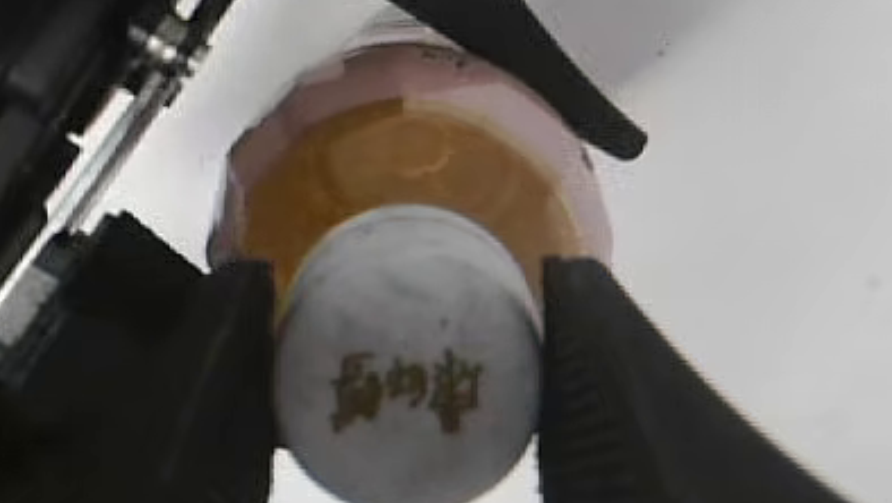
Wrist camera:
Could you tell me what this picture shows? Black gripper jaws hold a round, whitish object with brownish markings in front of a pinkish, faceted container with an amber-brown interior, against a pale background.
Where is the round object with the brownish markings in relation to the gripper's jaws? Between the two black jaws
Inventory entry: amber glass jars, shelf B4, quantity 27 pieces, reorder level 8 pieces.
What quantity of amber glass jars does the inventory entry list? The entry lists 27 pieces.
